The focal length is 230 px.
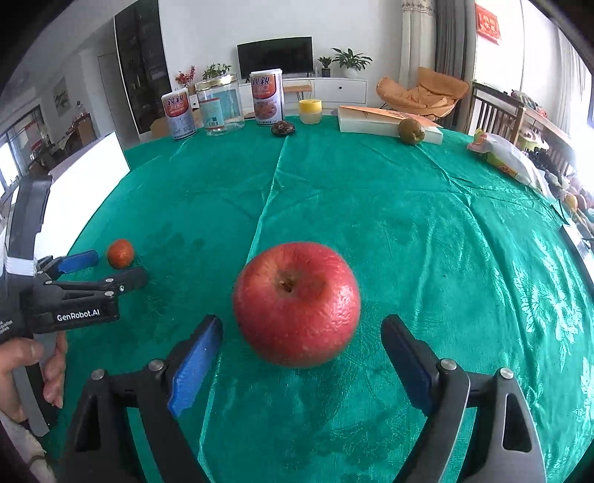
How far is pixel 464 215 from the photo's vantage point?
0.683 ft

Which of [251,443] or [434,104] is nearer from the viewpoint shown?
[251,443]

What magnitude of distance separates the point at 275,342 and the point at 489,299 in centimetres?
17.6

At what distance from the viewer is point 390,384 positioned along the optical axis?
0.371 feet

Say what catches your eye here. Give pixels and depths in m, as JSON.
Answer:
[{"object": "tangerine", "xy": [120, 253], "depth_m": 0.171}, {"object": "red apple", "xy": [297, 303], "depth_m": 0.091}]

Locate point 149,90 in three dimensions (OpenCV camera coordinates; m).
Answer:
(-2.048, -2.235, 1.979)

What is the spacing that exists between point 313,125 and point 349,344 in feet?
1.361

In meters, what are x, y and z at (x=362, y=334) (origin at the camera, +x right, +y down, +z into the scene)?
(0.039, 0.051, 0.136)

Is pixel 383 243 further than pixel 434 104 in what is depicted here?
No

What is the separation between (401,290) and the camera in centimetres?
15.5

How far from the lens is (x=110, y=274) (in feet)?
0.589

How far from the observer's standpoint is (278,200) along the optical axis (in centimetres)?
23.4

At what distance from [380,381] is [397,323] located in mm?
48

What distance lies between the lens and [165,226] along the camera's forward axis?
22.1 centimetres

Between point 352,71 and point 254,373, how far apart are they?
2861 mm

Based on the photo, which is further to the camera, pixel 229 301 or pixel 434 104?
pixel 434 104

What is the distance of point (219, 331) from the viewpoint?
10.7 centimetres

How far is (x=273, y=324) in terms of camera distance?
87mm
